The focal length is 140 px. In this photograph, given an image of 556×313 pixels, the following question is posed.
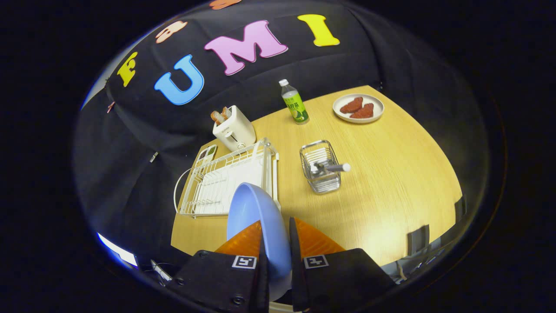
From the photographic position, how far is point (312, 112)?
56.7 centimetres

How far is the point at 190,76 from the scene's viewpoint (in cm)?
49.1

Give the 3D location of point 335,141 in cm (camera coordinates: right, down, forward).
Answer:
(16.9, -7.6, 42.5)

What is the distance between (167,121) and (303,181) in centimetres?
93.2

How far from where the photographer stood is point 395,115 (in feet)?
1.196

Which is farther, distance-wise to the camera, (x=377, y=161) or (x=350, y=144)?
(x=350, y=144)

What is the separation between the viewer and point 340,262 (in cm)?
5.6

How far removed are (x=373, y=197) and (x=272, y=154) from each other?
0.356m

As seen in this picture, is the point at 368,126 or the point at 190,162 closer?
the point at 368,126

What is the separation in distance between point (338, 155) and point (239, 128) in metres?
0.368

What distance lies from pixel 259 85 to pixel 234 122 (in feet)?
1.036

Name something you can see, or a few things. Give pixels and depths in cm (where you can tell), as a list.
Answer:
- wire basket (319,169)
- white dish rack (217,182): 53.4 cm
- toaster (232,128): 49.9 cm
- bottle (295,102): 45.7 cm
- blue plate (256,217)
- wooden counter (391,182): 27.1 cm

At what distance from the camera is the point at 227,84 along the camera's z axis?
58.9 centimetres

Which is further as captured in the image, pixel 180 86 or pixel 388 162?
pixel 180 86

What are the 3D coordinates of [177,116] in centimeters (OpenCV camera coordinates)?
(-65.0, -32.9, 66.6)

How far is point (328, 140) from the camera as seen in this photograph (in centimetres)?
44.0

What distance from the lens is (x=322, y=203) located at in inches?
13.01

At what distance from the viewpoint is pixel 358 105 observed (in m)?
0.454
